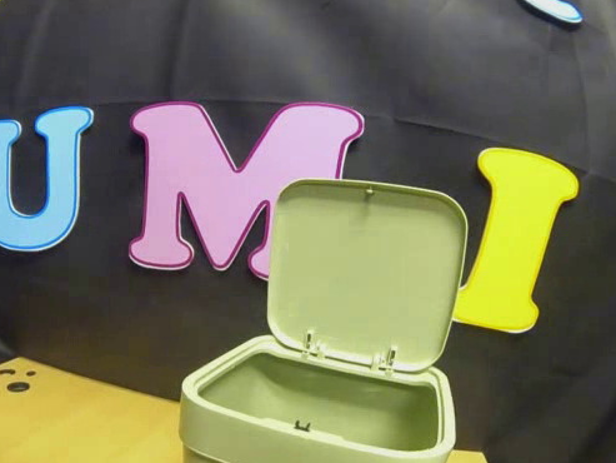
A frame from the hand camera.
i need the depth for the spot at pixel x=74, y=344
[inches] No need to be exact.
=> 26
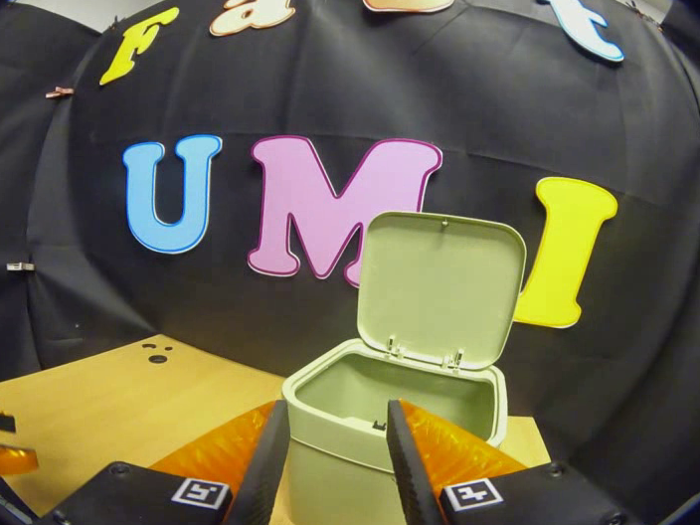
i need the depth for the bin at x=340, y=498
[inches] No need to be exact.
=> 9
